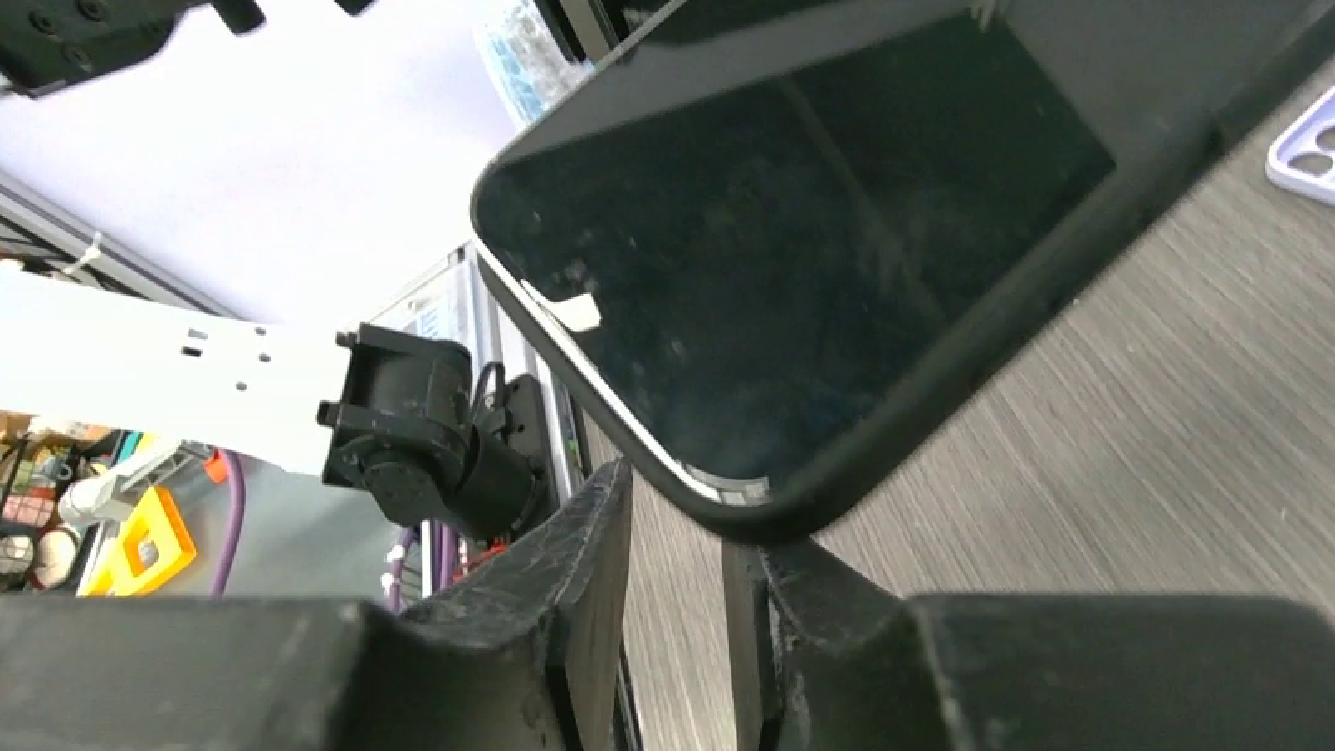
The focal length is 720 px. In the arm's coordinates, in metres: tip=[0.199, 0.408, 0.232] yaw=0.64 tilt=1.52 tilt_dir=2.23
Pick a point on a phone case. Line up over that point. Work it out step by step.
Phone case: at (1325, 165)
Going straight down, the gripper lands at: (917, 709)
Error right in the picture ≈ 0.231 m
Error up in the picture ≈ 0.208 m
Picture right, in the arm's axes = (cos(yaw), sin(yaw)) = (cos(0.64), sin(0.64)) = (0.802, 0.597)
Picture up, in the arm's axes = (-sin(yaw), cos(yaw)) = (-0.597, 0.802)
Move = error right * picture right + error up * picture up = 0.231 * (0.802, 0.597) + 0.208 * (-0.597, 0.802) = (0.061, 0.305) m
Target = tip + move = (0.199, 0.408) + (0.061, 0.305) = (0.260, 0.713) m
Length of the move = sqrt(0.061^2 + 0.305^2) = 0.311 m
Lined up to begin with (within 0.02 m)? 0.311 >= 0.02, so no
